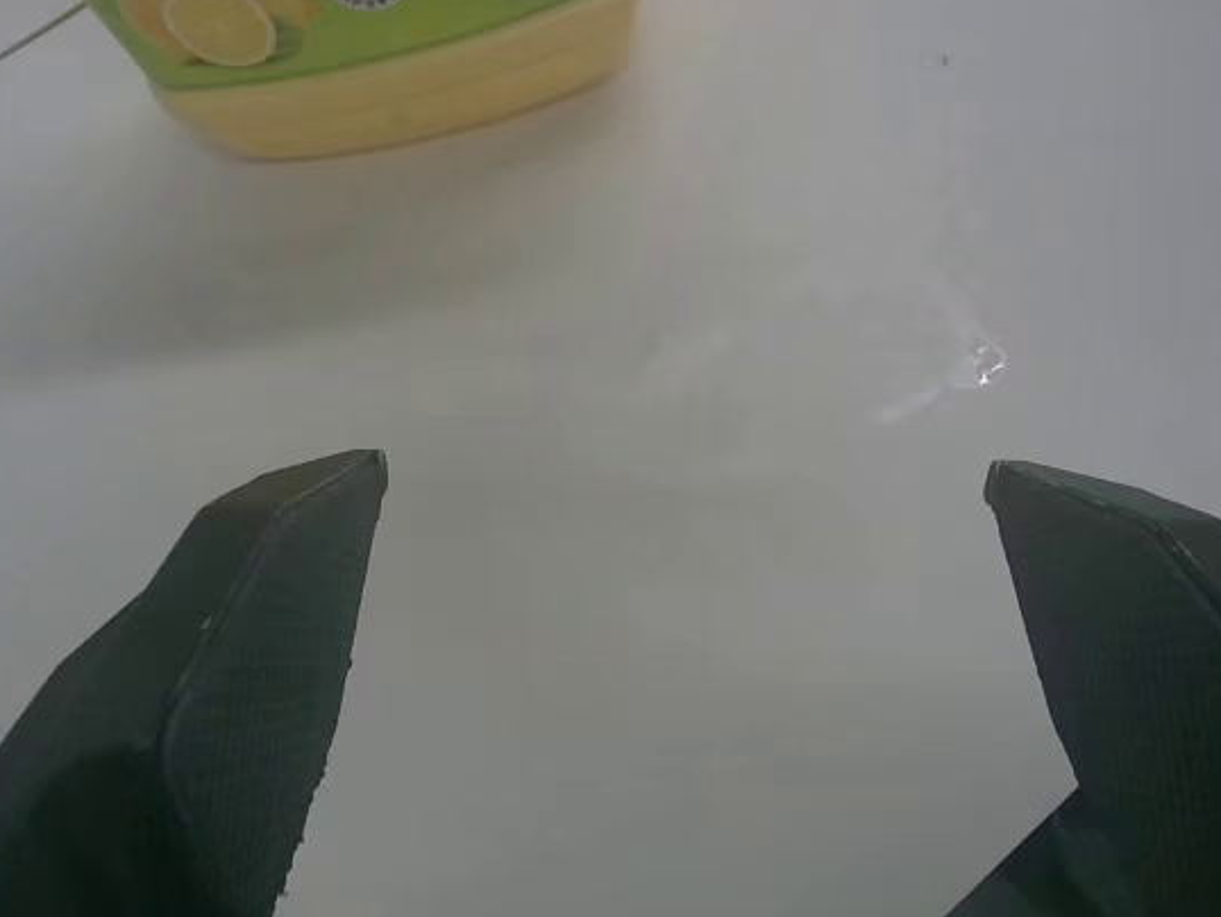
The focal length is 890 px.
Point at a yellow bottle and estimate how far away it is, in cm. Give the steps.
Location: (359, 21)
Endpoints: (103, 21), (632, 21)
Apparent size = 632 - 103 = 529 px
True size ≈ 13.9 cm
Distance from the camera = focal length · true size / apparent size = 890 · 13.9 / 529 = 23.4 cm
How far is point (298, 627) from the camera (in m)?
0.074
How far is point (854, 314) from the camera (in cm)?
23.0
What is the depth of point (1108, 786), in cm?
7.5
